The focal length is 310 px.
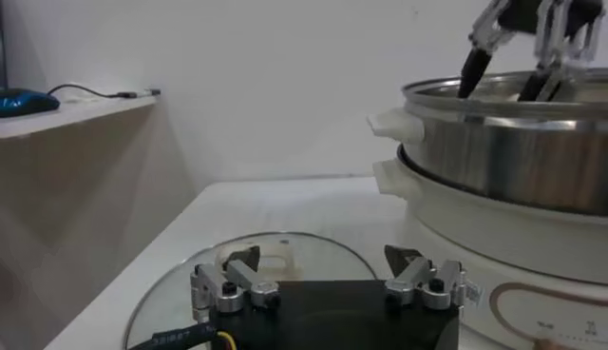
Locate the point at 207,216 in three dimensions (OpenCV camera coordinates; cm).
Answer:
(-18.4, 7.1, 57.8)

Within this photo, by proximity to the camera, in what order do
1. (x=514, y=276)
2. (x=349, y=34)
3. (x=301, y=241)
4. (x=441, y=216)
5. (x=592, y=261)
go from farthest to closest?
(x=349, y=34)
(x=301, y=241)
(x=441, y=216)
(x=514, y=276)
(x=592, y=261)

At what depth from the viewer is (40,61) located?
2.178 feet

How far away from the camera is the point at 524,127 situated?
210 millimetres

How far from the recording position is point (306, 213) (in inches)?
22.07

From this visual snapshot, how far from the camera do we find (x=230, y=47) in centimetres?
62.7

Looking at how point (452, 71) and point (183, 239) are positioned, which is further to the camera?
point (452, 71)

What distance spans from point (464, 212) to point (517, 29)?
0.17 metres

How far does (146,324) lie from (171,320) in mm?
27

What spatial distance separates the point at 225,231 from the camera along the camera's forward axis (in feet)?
1.71

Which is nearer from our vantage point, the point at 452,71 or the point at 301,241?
the point at 301,241

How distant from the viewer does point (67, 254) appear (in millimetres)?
826

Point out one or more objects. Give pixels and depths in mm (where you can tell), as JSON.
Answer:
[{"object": "steamer wall", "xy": [513, 162], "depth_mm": 221}, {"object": "lid", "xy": [186, 285]}]

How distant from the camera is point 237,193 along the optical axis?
26.09 inches

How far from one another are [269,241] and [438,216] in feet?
0.86

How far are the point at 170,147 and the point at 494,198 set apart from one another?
0.66 meters

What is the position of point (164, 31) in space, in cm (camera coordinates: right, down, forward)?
(-28.7, -29.4, 62.5)

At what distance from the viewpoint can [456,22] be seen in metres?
0.58
